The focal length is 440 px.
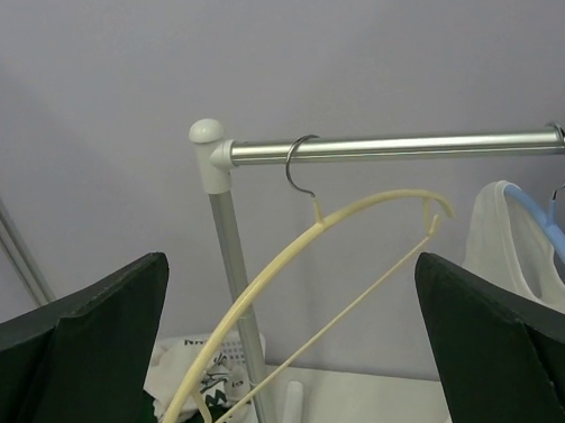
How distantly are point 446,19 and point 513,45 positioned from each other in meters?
0.080

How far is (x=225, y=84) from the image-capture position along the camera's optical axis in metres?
0.603

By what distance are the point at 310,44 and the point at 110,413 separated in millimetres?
512

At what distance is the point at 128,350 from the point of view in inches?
4.62

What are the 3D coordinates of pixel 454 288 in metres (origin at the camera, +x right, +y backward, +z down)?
(0.045, -0.115, 0.020)

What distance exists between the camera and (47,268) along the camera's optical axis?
36.79 inches

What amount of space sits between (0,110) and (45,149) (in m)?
0.095

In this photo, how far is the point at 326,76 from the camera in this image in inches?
21.91

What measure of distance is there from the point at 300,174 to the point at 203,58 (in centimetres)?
20.6

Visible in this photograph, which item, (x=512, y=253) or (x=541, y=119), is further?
(x=541, y=119)

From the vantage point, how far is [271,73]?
576 mm

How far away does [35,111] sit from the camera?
72.7 centimetres

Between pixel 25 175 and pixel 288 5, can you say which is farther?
pixel 25 175

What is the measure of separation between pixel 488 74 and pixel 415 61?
0.278 ft

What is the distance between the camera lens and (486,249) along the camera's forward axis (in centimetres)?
47.9

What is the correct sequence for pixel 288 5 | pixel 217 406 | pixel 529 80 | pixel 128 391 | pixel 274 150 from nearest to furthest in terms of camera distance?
1. pixel 128 391
2. pixel 274 150
3. pixel 529 80
4. pixel 288 5
5. pixel 217 406

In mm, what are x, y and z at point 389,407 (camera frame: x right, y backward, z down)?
(178, -728, 328)

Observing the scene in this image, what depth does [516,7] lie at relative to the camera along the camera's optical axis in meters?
0.459

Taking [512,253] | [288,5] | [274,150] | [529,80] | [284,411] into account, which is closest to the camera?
[274,150]

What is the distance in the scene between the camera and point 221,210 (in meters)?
0.397

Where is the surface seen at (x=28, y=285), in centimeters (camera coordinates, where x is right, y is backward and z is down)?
(-53.8, -94.3, 15.7)

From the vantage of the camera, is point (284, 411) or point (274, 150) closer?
point (274, 150)

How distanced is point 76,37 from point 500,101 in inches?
22.90
